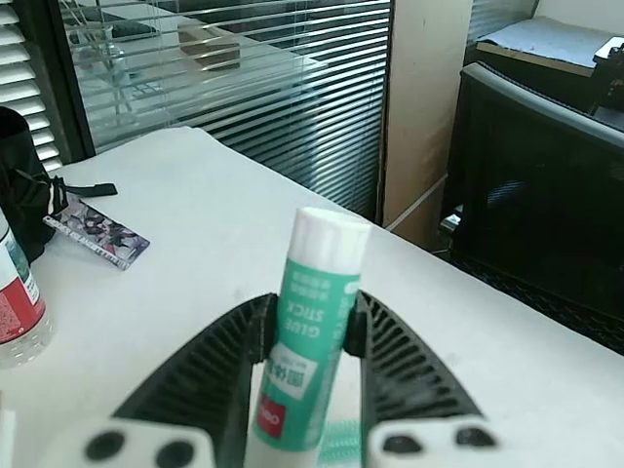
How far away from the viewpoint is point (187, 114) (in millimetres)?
782

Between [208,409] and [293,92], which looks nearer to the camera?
[208,409]

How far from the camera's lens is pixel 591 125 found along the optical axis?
41.6 centimetres

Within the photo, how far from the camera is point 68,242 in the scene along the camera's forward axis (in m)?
0.50

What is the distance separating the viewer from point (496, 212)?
636 millimetres

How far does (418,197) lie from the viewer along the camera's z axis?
4.464 feet

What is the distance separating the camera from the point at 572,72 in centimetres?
126.2

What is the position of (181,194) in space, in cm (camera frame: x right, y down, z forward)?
(-18.8, -5.4, 59.2)

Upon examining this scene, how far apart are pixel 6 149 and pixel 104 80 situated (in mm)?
286

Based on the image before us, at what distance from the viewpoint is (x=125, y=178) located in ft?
2.01

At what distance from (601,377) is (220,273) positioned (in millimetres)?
393

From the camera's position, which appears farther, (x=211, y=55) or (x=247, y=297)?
(x=211, y=55)

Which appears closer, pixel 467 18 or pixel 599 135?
pixel 599 135

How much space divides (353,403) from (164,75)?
59.7 cm

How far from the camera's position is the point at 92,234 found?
0.48m

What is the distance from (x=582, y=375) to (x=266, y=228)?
0.37 m

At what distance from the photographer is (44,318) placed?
38.0 cm

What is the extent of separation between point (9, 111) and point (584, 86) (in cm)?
138.2

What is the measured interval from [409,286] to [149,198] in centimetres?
35.3

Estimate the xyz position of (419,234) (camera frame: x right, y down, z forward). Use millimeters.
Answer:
(328, 0, 1468)

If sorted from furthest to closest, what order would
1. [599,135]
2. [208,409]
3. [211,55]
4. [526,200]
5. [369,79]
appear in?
1. [369,79]
2. [211,55]
3. [526,200]
4. [599,135]
5. [208,409]

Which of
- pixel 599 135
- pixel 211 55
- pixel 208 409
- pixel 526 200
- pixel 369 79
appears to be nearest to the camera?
pixel 208 409

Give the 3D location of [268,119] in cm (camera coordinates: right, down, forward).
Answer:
(-11.3, -24.4, 93.4)
